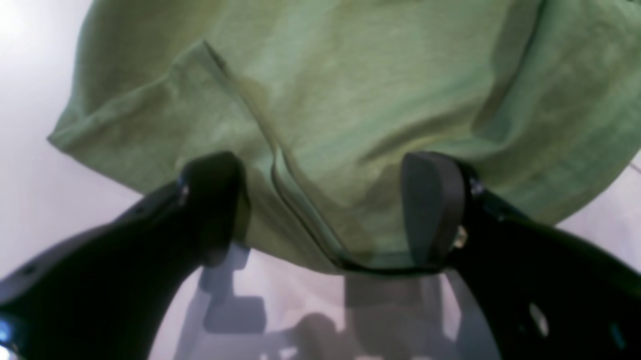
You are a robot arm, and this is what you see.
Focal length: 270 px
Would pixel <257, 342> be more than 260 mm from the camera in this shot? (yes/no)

no

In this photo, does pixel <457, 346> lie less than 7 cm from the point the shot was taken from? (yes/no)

no

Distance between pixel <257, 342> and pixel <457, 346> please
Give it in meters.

about 0.078 m

